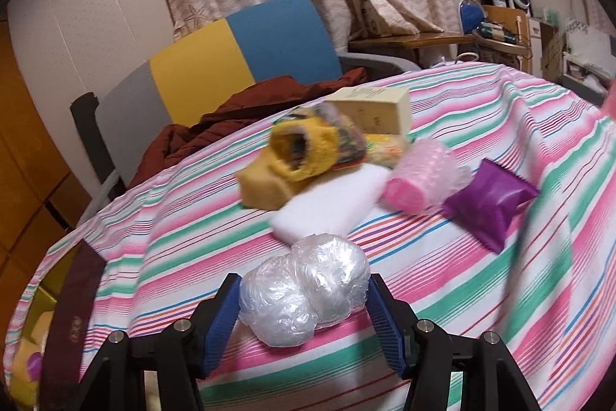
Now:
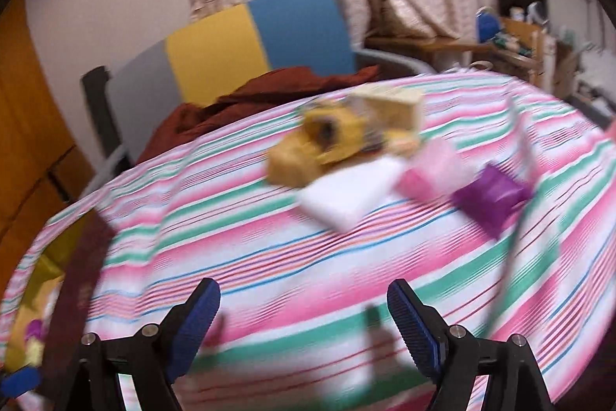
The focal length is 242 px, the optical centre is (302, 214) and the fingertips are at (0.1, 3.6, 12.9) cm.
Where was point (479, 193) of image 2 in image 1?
[476, 197]
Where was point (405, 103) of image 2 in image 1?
[387, 103]
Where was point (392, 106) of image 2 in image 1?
[373, 109]
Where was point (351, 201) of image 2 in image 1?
[329, 221]
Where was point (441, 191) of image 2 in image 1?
[432, 198]
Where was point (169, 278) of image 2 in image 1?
[151, 311]
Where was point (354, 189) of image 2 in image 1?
[333, 206]
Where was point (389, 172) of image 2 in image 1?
[373, 182]
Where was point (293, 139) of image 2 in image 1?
[268, 155]
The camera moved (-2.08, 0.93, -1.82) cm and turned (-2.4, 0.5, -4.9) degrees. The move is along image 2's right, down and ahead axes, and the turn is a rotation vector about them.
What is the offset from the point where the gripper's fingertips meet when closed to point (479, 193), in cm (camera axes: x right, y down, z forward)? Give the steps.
In image 1: (476, 197)
Lens distortion: too large to triangulate
Depth ≈ 14.8 cm
Right of the camera ≈ 13.6 cm
Down from the camera ≈ -1.6 cm
Offset = (right, down, depth) − fingertips = (13.6, -1.6, 14.8) − (0.1, 3.6, 12.9) = (13.5, -5.2, 1.9) cm
Is that point where the fingertips would close? no
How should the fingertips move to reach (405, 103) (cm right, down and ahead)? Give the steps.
In image 1: (387, 103)
Lens distortion: too large to triangulate
Depth ≈ 23.9 cm
Right of the camera ≈ 11.8 cm
Down from the camera ≈ -12.7 cm
Offset = (right, down, depth) − fingertips = (11.8, -12.7, 23.9) − (0.1, 3.6, 12.9) = (11.7, -16.3, 11.0) cm
Is that point where the fingertips would close? no
